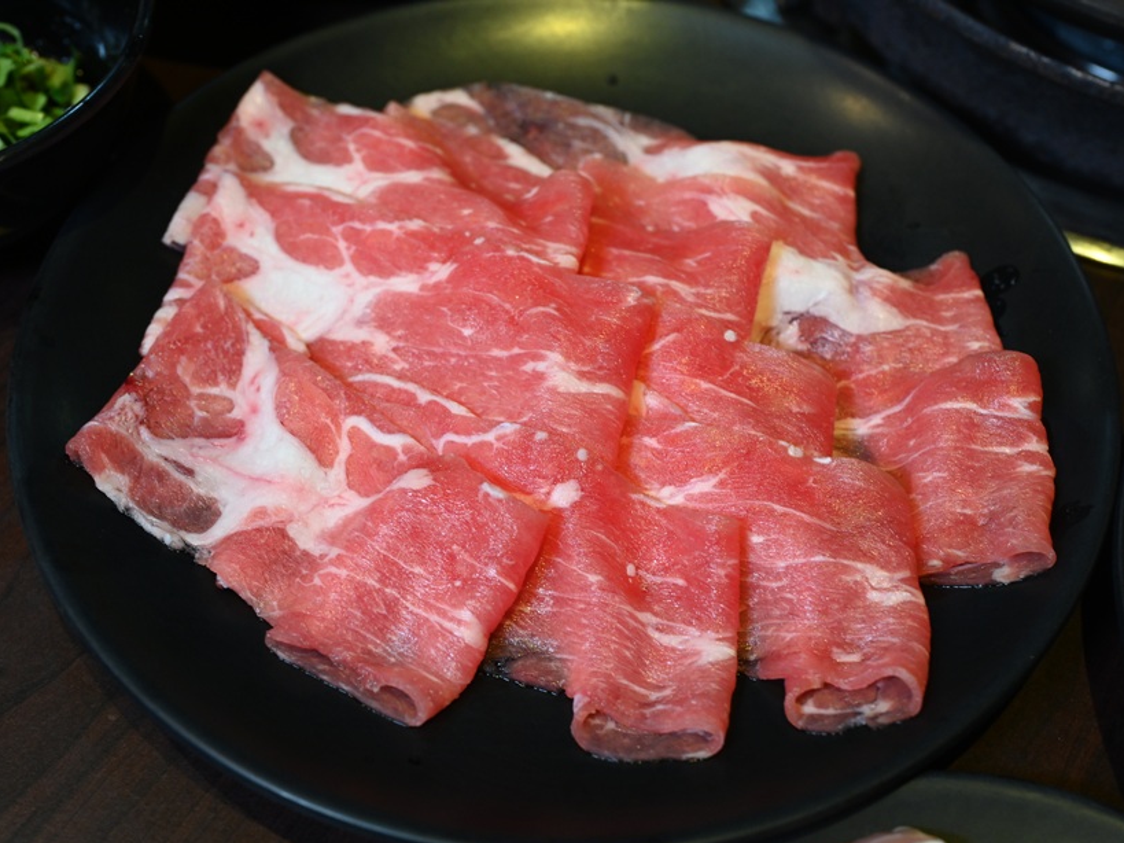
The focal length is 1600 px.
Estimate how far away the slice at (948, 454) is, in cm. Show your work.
Edge pixels: (971, 355), (970, 584)
Real size ≈ 5.3 cm
Size in the image = sqrt((971 - 970)^2 + (584 - 355)^2) = 229 px
Distance = focal length * real size / size in the image = 1600 * 5.3 / 229 = 37.0 cm
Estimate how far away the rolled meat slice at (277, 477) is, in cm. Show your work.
Edge pixels: (118, 390), (486, 651)
Real size ≈ 10.2 cm
Size in the image = sqrt((486 - 118)^2 + (651 - 390)^2) = 451 px
Distance = focal length * real size / size in the image = 1600 * 10.2 / 451 = 36.2 cm
